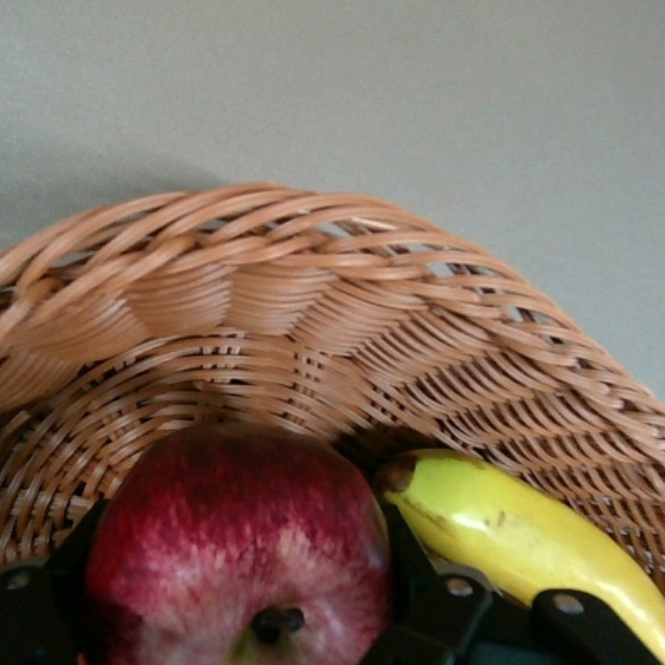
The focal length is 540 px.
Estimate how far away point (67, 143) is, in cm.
15.6
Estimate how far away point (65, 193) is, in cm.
15.8
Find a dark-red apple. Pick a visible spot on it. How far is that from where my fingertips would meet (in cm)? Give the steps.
Where the fingertips would meet: at (247, 541), depth ≈ 16.4 cm
Dark-red apple: at (236, 547), depth ≈ 9.9 cm
Forward = object depth − fingertip depth = 9.9 − 16.4 = -6.5 cm
Right of the fingertips ≈ 0.2 cm
Down from the fingertips ≈ -2.3 cm
Distance = √(forward² + right² + down²) = √((-6.5)² + 0.2² + (-2.3)²) = 6.9 cm
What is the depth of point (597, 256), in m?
0.215
